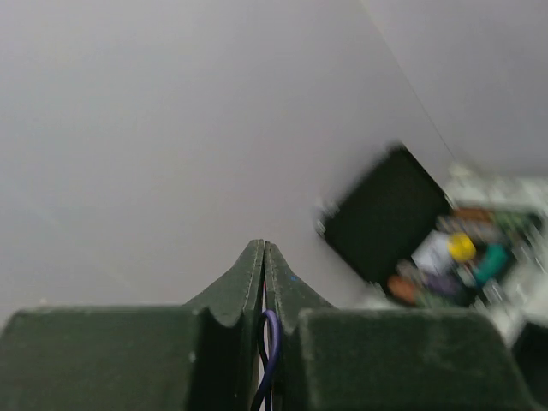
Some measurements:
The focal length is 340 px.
estimated depth of the spot at pixel (430, 294) (cm) = 70
the spot at pixel (472, 34) depth beyond the spot at pixel (25, 70) (cm) = 13
Euclidean the spot at pixel (430, 294)–the spot at pixel (529, 149) (cm) = 40
the spot at pixel (422, 201) camera distance (cm) = 82
